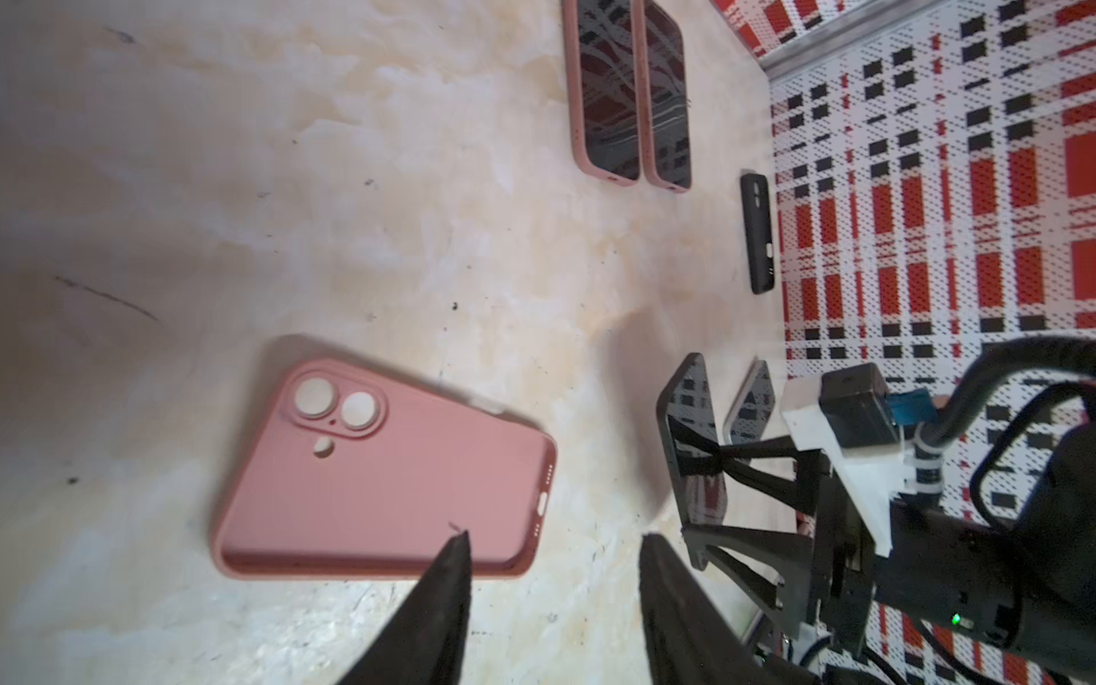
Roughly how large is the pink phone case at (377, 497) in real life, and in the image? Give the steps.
Real size ~ 15.2 cm
Endpoints: (246, 456), (536, 547)
Size in pixels = sqrt((536 - 246)**2 + (547 - 456)**2) = 304 px
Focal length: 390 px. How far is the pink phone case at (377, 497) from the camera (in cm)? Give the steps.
Depth = focal length * real size / size in pixels = 390 * 15.2 / 304 = 19.5 cm
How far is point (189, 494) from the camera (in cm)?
12.7
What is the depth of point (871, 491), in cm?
20.1
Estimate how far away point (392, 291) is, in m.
0.178
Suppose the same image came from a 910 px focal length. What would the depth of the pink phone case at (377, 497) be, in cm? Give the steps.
Depth = focal length * real size / size in pixels = 910 * 15.2 / 304 = 45.5 cm
